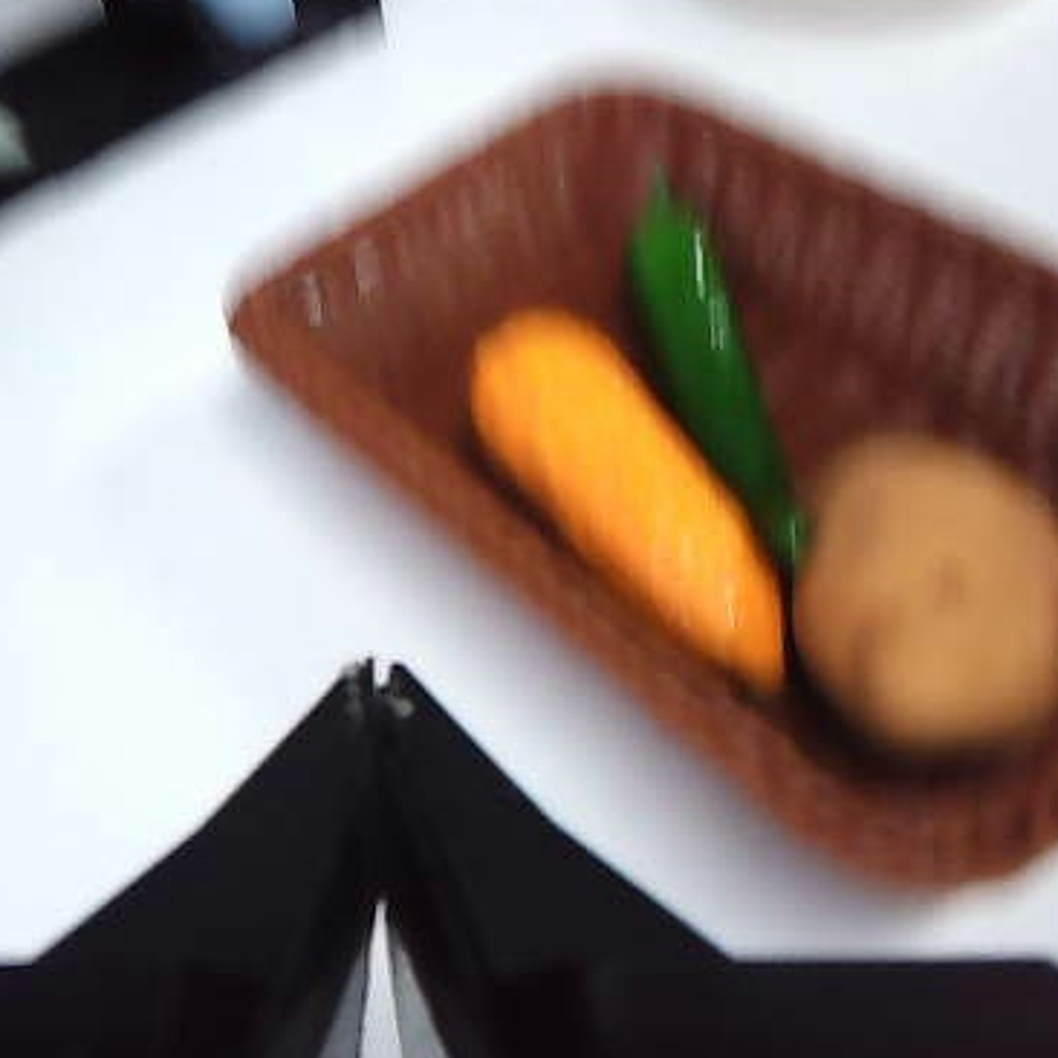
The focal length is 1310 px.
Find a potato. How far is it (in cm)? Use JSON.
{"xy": [929, 599], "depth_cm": 31.1}
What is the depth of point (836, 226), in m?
0.423
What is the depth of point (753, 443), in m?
0.393
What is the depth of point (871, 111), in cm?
54.3
